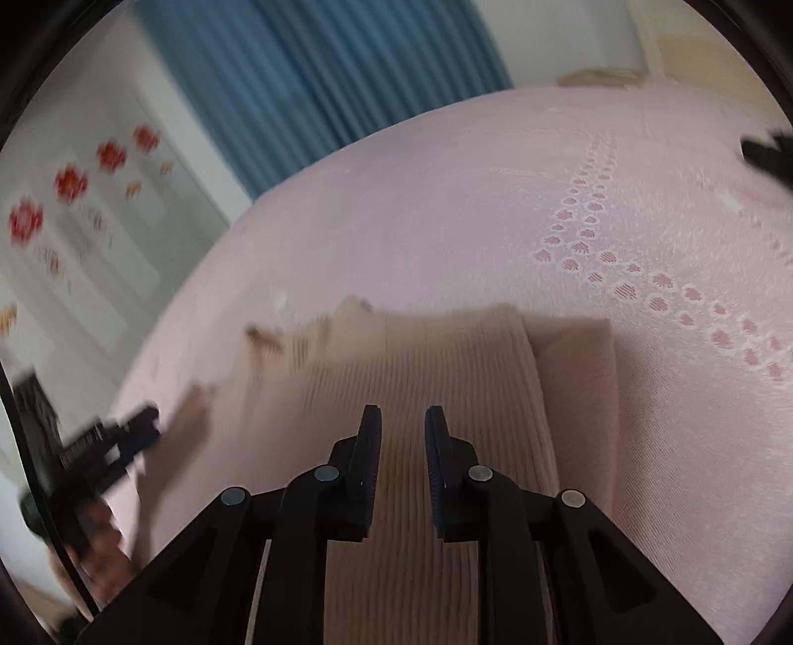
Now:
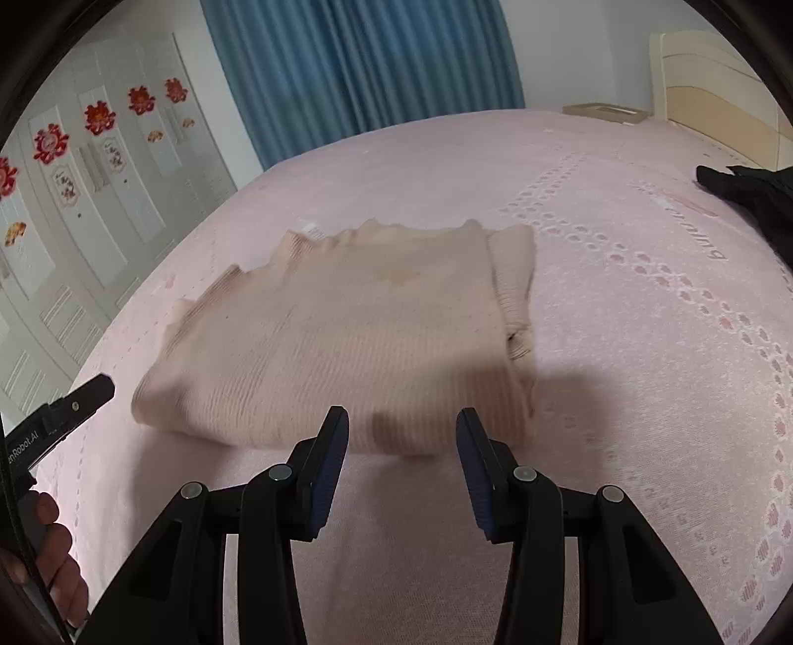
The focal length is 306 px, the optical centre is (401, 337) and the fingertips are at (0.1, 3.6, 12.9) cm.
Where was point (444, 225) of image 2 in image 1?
[457, 303]
